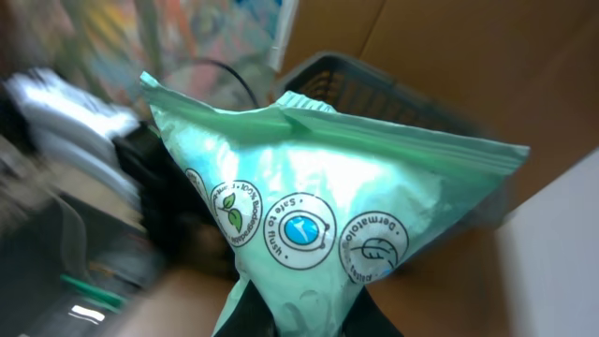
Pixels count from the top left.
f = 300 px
Estimate the real-world distance between pixel x=389, y=101 and pixel x=483, y=65. A rough figure will do. I'd say 258 millimetres.
Estimate the camera's range to pixel x=130, y=285. A rough figure will do. Roughly 484 millimetres from the viewpoint.
please estimate depth for pixel x=389, y=101
A rough figure will do. I'd say 617 millimetres.
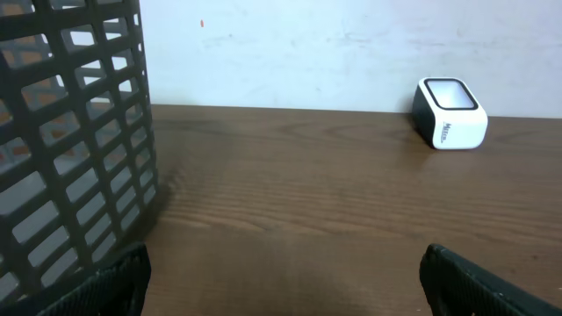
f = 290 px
Estimate the real-world distance between pixel x=117, y=120 and pixel x=395, y=170. A rough figure will do. I'd say 361 millimetres.
Estimate the camera's range to pixel x=395, y=170. A rough figure will do. Roughly 422 millimetres from the viewpoint.
please estimate depth for pixel x=179, y=94
A rough figure will do. I'd say 621 millimetres.
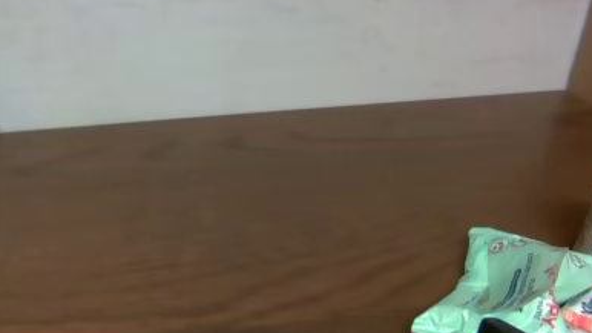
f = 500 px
Estimate the real-world distance between pixel x=201, y=36 and pixel x=28, y=316. A rough figure will do. I'd say 365 millimetres.
Estimate the camera's range to pixel x=534, y=2. A rough figure will do. Roughly 655 millimetres from the viewpoint.
please estimate depth for pixel x=28, y=316
A rough figure will do. I'd say 308 millimetres.
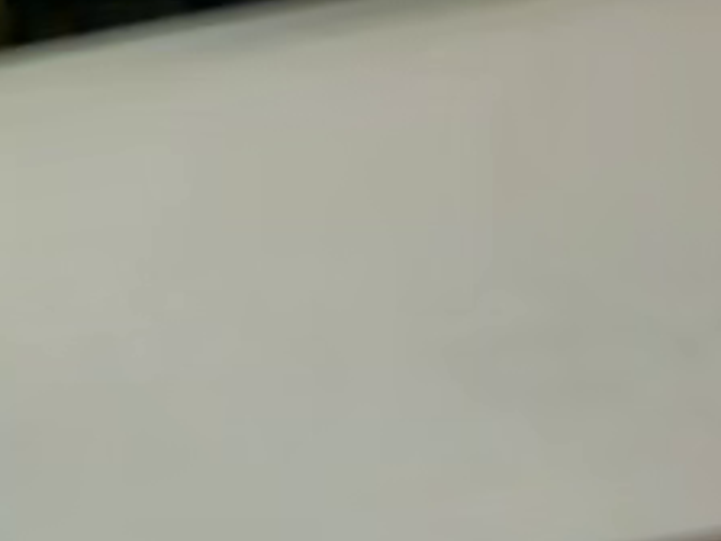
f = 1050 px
Estimate the real-world distance between pixel x=564, y=159 and pixel x=410, y=152. A rough figure will do. I'd say 93 millimetres.
Estimate the camera's range to pixel x=165, y=536. A rough figure will do. Roughly 659 millimetres from the viewpoint.
please estimate depth for pixel x=365, y=194
A rough figure will do. I'd say 633 millimetres.
